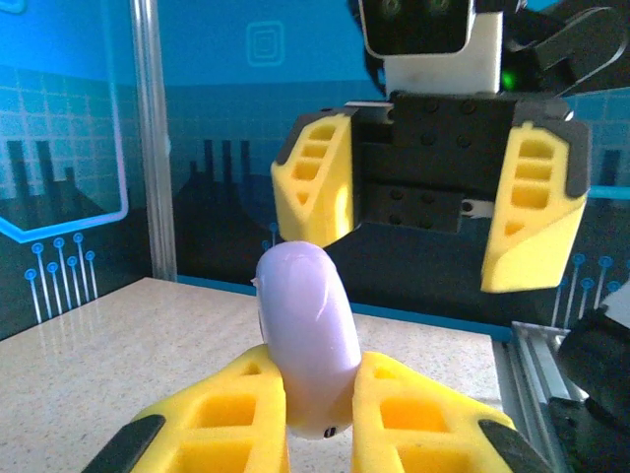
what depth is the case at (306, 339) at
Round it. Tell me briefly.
Along the camera's viewing axis, the case at (306, 339) is 0.08 m out.
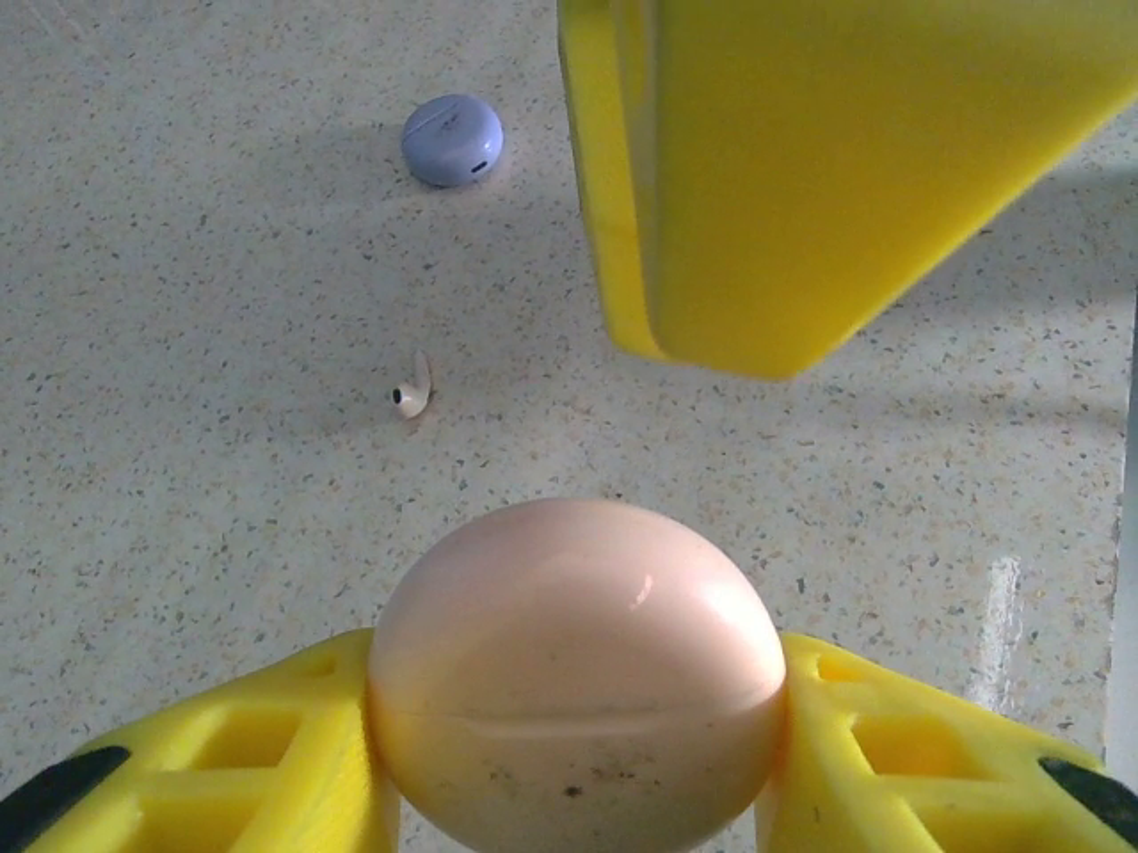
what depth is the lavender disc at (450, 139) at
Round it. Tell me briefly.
Along the camera's viewing axis, the lavender disc at (450, 139) is 0.33 m out.
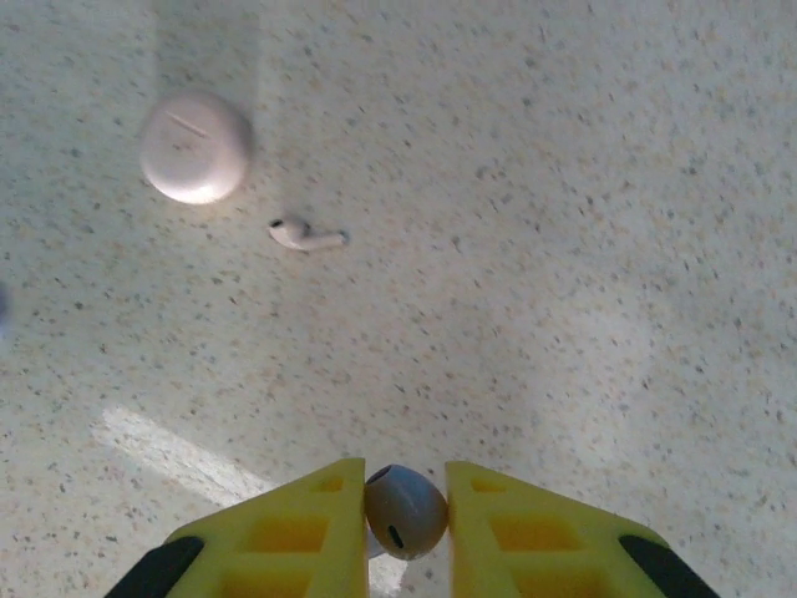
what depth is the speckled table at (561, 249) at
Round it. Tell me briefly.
Along the camera's viewing axis, the speckled table at (561, 249) is 0.21 m out.
